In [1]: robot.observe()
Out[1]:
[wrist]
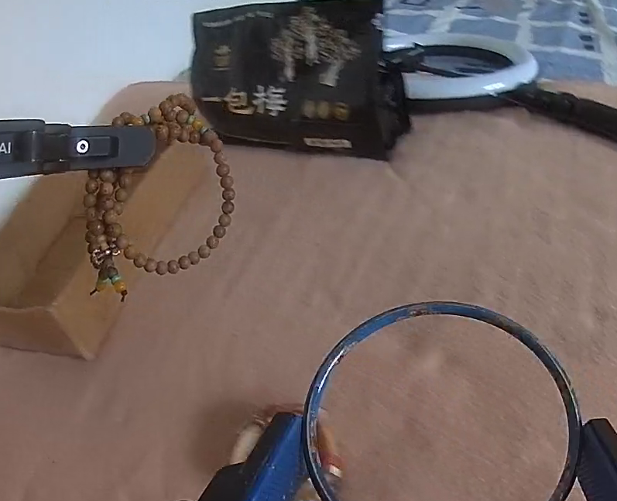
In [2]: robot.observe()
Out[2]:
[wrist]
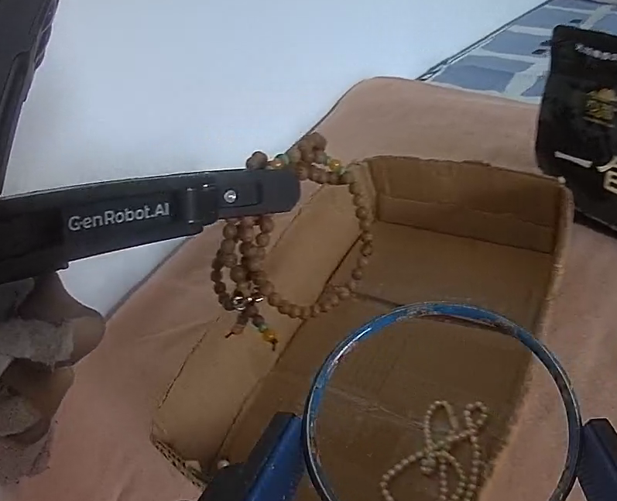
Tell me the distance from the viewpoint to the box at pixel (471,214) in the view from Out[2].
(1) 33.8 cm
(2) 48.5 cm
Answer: (1)
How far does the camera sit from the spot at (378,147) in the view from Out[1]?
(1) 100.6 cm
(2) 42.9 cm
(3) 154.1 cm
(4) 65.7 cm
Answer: (2)
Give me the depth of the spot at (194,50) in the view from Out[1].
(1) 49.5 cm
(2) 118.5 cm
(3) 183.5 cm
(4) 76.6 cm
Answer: (1)
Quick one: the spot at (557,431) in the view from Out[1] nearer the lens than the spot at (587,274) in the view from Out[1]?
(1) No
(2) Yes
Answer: (2)
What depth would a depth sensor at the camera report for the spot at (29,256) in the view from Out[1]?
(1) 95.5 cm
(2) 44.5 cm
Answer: (2)
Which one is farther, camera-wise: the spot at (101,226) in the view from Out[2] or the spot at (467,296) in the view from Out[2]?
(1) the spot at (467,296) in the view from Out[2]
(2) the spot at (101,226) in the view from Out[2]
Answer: (1)
